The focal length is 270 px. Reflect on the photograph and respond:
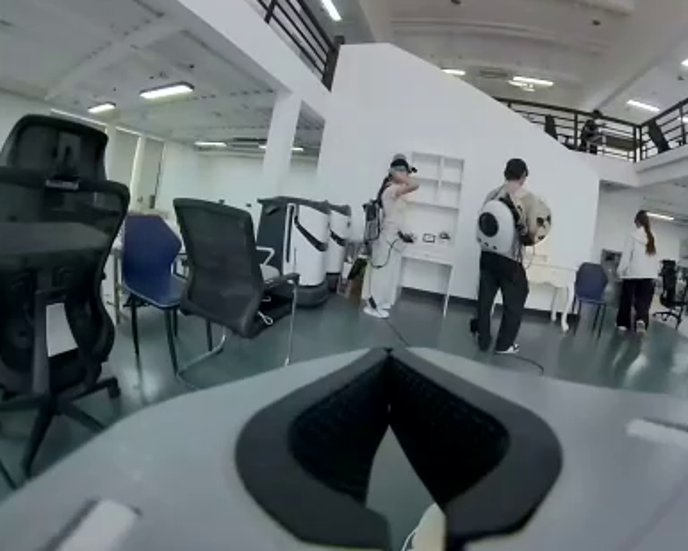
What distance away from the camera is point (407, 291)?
3.762m

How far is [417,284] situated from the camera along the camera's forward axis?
3.688 meters

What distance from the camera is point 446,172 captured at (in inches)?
122.84

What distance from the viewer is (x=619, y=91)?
3.465 meters

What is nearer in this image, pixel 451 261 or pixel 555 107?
pixel 451 261

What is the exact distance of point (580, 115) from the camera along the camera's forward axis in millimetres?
3490

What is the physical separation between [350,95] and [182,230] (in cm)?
337.7

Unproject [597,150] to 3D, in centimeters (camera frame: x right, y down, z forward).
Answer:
(517.9, -232.5, 362.9)

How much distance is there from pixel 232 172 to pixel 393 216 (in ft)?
15.239

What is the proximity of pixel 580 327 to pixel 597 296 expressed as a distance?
0.473 meters

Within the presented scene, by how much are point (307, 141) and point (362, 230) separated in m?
3.262

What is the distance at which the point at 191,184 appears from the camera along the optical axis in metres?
5.655

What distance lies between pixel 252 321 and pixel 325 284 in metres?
1.737

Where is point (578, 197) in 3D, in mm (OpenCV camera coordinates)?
(3067, -902, 2632)

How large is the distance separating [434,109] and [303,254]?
2600 mm

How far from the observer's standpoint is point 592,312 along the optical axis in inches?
129.60

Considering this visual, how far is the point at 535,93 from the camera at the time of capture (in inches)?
223.32

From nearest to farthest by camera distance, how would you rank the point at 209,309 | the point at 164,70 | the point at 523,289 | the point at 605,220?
the point at 209,309 < the point at 523,289 < the point at 164,70 < the point at 605,220

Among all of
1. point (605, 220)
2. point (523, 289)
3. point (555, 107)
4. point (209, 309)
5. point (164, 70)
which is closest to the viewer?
point (209, 309)

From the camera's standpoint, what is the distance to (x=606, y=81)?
3.689 m

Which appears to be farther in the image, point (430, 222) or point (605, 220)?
point (605, 220)

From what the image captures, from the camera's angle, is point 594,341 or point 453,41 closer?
point 594,341

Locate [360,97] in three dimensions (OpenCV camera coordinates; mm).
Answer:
(187, -2590, 3373)
